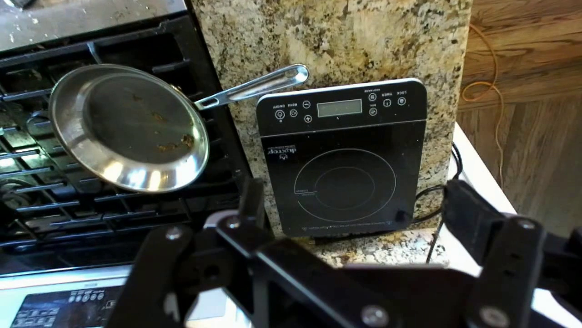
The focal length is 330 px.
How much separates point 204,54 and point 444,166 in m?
0.536

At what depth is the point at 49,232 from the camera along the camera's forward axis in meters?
0.859

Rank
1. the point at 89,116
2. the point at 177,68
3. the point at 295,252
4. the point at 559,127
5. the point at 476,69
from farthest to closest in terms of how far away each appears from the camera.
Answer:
the point at 559,127
the point at 476,69
the point at 89,116
the point at 177,68
the point at 295,252

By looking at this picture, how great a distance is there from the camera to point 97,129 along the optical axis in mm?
617

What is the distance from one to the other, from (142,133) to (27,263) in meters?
0.578

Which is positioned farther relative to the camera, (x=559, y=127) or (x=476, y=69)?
(x=559, y=127)

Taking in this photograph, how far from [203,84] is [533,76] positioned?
65.80 inches

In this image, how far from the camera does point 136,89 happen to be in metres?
0.571

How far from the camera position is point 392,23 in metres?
0.517

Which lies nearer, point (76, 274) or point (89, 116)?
point (89, 116)

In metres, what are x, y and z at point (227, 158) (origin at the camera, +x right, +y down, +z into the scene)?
(-0.134, -0.012, 0.685)

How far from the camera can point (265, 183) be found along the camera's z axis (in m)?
0.729

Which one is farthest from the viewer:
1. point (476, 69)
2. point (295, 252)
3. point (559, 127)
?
point (559, 127)

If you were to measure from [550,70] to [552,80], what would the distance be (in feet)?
0.188

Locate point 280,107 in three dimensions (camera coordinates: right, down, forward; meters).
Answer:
(-0.021, -0.098, 0.572)

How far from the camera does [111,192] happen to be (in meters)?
0.761

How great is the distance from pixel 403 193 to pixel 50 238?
894mm

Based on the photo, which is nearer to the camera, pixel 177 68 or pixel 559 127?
pixel 177 68

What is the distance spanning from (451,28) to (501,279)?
1.783 feet

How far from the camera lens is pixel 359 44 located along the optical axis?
53.7 cm

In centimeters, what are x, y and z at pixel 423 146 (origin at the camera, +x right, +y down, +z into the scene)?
(24.1, -3.4, 61.6)

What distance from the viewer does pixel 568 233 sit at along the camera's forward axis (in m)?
2.219

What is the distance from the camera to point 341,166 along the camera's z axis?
64.3 cm
